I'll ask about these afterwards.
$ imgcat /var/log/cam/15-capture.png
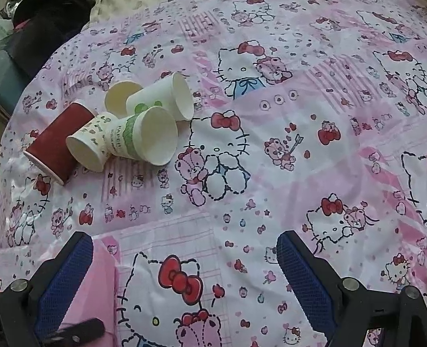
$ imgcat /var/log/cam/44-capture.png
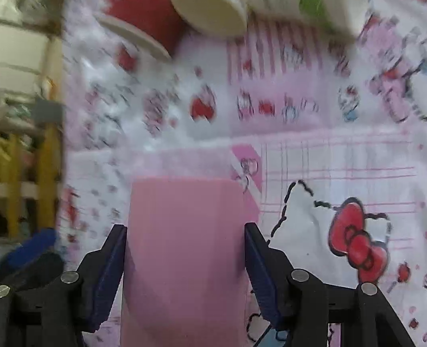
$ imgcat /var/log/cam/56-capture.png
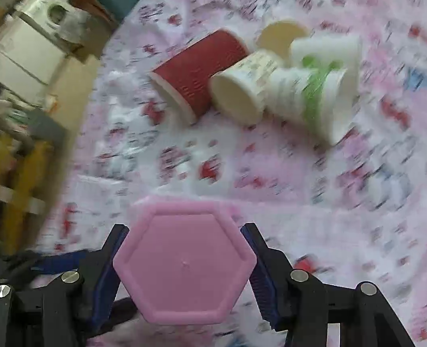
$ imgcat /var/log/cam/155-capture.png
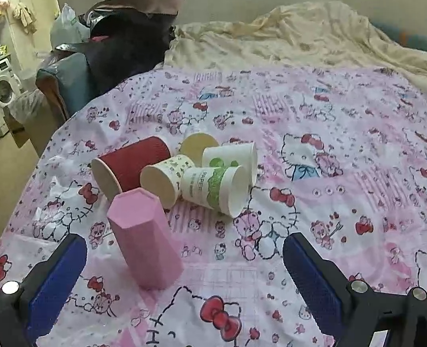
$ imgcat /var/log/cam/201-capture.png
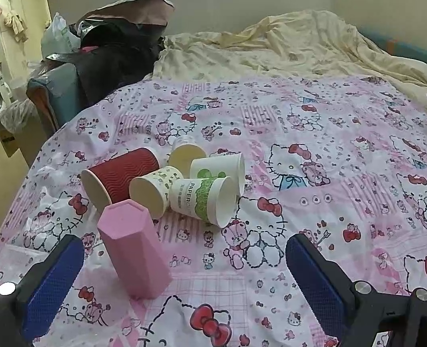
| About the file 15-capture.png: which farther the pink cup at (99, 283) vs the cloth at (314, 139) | the cloth |
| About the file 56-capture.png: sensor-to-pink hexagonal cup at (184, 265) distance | 0.09 m |
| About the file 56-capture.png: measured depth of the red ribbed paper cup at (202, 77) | 0.27 m |
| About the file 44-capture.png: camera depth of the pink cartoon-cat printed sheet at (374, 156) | 0.14 m |
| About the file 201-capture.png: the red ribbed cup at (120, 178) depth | 0.36 m |
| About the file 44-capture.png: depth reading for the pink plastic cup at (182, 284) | 0.10 m |
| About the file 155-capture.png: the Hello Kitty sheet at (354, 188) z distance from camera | 0.36 m |
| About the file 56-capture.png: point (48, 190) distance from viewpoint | 1.34 m |
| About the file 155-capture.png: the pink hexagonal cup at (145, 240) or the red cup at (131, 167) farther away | the red cup |
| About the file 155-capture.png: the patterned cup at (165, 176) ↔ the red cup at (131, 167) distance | 0.07 m |
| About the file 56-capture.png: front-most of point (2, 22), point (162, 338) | point (162, 338) |
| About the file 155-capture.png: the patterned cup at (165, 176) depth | 0.34 m |
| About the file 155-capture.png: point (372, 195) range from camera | 0.34 m |
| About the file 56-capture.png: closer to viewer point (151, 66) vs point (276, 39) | point (276, 39) |
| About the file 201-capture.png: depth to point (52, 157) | 0.50 m |
